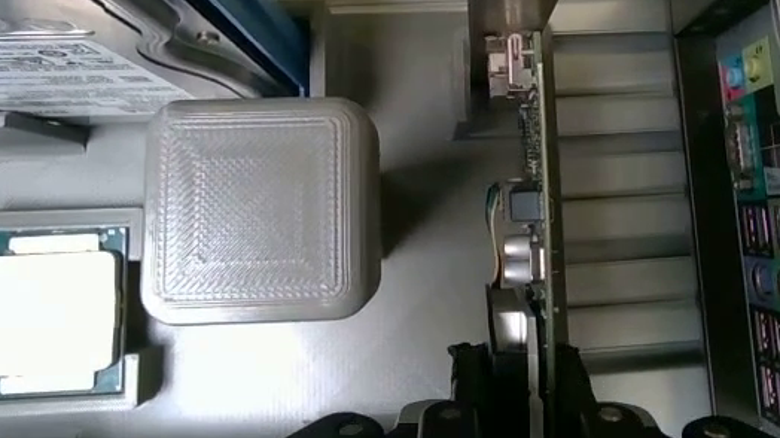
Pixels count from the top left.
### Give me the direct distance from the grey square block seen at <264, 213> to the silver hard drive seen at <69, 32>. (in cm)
7

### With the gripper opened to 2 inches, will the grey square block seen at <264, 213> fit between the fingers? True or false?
True

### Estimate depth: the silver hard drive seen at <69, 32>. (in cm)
11

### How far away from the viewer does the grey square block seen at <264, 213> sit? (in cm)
7

